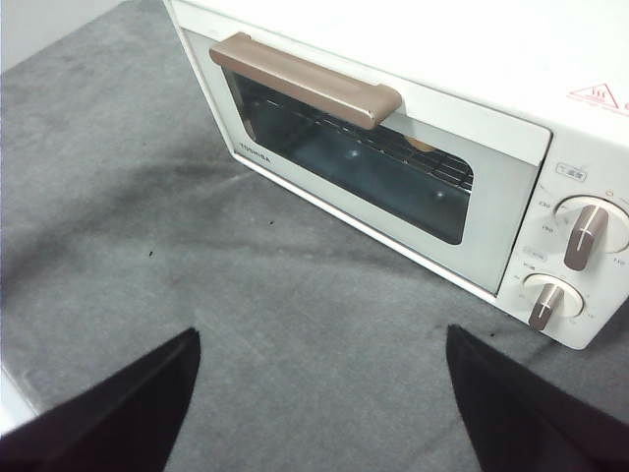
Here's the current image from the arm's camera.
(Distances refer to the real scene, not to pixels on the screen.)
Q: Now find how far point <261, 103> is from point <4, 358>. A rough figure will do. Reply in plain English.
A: ~33 centimetres
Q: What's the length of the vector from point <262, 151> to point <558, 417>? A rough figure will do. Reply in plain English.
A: Best guess: 39 centimetres.
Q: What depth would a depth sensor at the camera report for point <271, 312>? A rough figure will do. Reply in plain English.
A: Around 39 centimetres.
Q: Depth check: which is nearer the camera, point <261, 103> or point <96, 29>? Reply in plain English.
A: Point <261, 103> is closer.
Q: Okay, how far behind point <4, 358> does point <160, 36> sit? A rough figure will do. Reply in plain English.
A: 32 centimetres farther.
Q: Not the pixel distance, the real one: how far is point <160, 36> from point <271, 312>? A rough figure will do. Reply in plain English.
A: They're about 55 centimetres apart.
